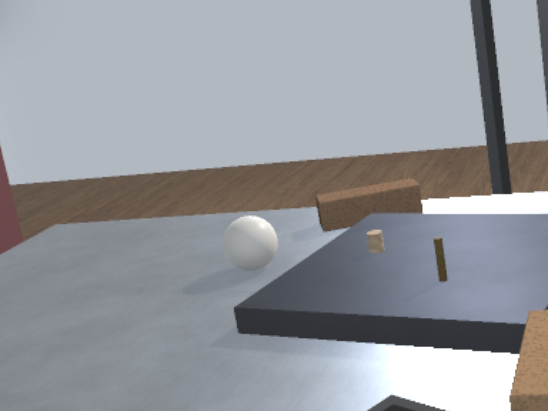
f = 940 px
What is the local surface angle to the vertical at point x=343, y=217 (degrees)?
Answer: 0
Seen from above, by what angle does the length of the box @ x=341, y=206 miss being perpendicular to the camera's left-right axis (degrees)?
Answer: 89
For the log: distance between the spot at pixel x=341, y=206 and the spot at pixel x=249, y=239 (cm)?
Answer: 11.8
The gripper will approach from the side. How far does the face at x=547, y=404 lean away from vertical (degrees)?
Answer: 1
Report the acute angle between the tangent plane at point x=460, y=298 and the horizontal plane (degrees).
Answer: 0
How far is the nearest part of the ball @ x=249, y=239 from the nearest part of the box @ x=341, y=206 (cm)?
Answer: 6.9
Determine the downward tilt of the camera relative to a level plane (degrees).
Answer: 14
